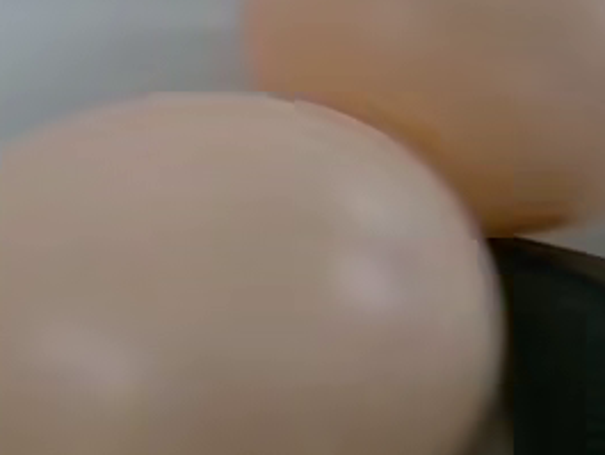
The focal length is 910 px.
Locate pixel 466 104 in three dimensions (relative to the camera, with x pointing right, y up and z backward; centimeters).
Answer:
(1.5, 1.1, -8.6)

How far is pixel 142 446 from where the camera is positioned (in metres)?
0.065

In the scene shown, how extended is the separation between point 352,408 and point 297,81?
37 millimetres

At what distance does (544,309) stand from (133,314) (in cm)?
4.1

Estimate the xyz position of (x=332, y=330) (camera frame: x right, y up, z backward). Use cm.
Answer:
(0.2, -0.8, -6.9)

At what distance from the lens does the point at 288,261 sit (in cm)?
6.9

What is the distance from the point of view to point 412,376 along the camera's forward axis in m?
0.071

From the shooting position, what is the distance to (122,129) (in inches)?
3.02

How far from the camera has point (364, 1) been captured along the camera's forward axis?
0.086 meters

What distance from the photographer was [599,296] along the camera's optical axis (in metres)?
0.081

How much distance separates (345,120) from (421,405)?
27 millimetres

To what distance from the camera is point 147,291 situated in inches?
2.61

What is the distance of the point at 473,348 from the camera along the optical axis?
77 millimetres

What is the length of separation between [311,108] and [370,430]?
3.0 cm

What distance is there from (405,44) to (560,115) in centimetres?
1.5

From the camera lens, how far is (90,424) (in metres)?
0.065

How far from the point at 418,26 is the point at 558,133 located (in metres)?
0.016

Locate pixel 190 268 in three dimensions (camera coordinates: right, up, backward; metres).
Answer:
(-0.008, -0.003, -0.067)
